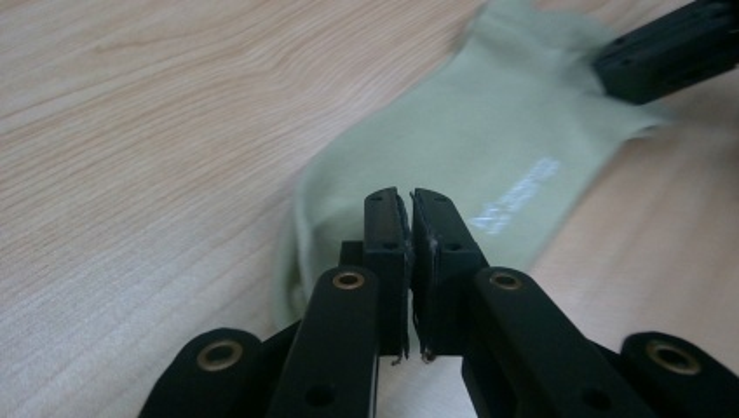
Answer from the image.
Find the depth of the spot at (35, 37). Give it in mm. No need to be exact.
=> 152 mm
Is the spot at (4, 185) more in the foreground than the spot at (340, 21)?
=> yes
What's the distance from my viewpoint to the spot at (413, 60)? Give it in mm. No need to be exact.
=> 176 mm
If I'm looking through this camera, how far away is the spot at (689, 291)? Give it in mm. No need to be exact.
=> 147 mm
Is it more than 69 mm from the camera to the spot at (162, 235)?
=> yes
